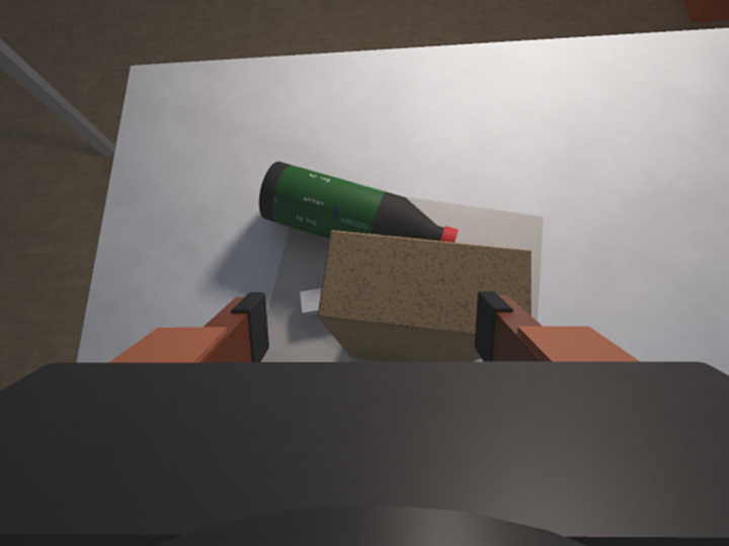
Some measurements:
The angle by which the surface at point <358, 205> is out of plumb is 84 deg.
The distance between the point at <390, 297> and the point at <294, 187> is 227 mm.
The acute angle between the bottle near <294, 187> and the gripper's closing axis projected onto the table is 19 deg.
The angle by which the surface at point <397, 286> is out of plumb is 90 deg.
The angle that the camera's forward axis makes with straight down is 17 deg.
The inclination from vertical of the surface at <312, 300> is 90 deg.
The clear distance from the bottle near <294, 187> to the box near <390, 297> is 57 mm.
